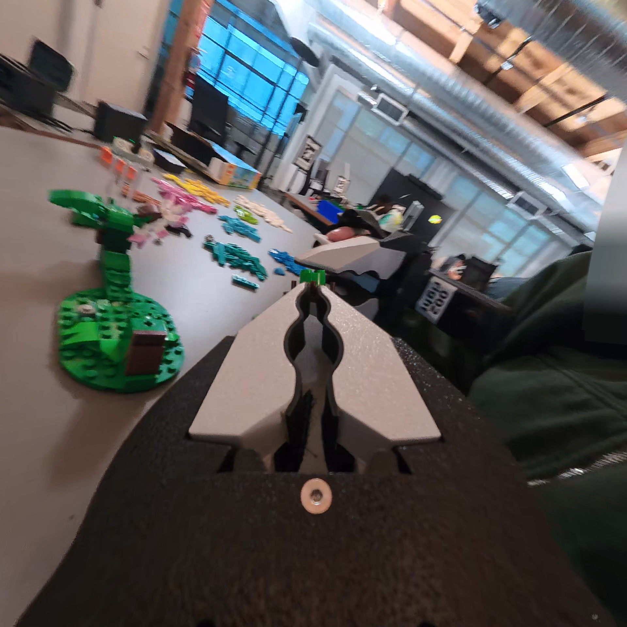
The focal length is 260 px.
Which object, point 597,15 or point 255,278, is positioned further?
point 597,15

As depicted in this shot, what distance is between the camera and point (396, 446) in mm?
62

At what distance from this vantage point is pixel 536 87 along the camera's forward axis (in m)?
3.58

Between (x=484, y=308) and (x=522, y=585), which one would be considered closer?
(x=522, y=585)

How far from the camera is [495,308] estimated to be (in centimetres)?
20.4

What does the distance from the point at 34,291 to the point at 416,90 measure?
591.5 centimetres

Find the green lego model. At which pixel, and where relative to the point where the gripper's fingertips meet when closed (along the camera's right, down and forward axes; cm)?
(115,322), offset (-12.6, 2.1, 1.5)

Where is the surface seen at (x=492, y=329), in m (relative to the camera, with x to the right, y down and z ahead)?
(0.139, 0.013, 0.204)

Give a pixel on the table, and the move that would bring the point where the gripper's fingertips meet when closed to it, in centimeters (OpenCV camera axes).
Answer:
(40,424), offset (-12.0, 6.4, -3.6)

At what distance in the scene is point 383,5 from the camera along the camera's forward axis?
11.784 feet

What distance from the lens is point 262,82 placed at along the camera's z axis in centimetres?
486.2

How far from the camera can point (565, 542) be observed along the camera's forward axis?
0.477 feet

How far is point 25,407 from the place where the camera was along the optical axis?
0.386 ft

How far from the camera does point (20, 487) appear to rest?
98 millimetres

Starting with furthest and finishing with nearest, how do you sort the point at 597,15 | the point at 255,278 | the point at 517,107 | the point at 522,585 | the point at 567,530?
1. the point at 517,107
2. the point at 597,15
3. the point at 255,278
4. the point at 567,530
5. the point at 522,585

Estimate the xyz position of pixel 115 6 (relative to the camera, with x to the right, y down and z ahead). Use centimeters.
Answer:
(-241.9, -374.5, 320.8)

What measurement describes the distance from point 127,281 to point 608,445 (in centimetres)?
34.4

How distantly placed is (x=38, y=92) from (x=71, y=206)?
1.270ft

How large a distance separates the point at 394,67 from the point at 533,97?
2.11 m
